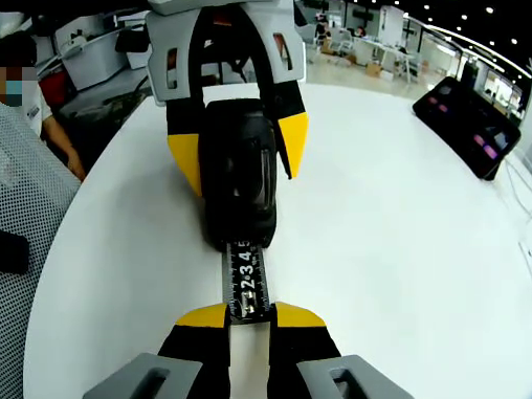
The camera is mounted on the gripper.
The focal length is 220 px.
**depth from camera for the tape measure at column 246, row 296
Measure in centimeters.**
12.3

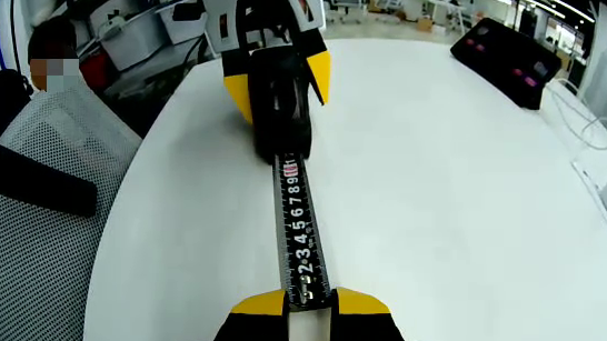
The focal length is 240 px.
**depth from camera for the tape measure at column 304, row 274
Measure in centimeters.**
12.3

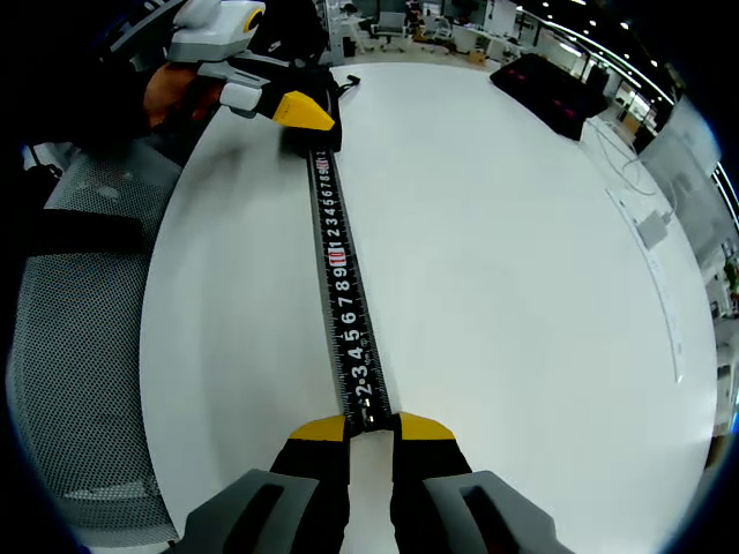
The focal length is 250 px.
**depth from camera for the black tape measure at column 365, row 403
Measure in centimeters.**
10.7

